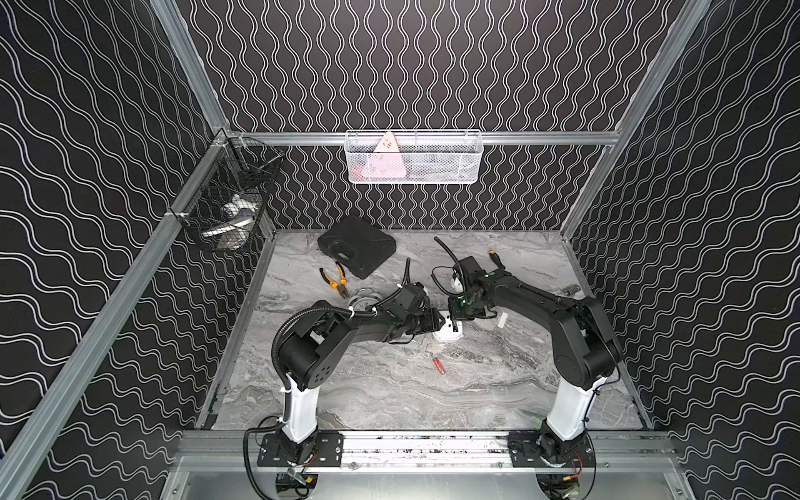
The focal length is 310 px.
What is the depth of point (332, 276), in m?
1.094
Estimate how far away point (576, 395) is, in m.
0.550
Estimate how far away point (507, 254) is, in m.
1.165
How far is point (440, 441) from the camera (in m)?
0.774
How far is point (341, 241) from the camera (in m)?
1.112
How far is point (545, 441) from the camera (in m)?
0.674
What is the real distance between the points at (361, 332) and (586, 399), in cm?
43.0
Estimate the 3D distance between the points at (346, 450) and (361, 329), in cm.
39.7
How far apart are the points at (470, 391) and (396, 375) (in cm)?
21.0
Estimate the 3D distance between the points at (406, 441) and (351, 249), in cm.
61.8
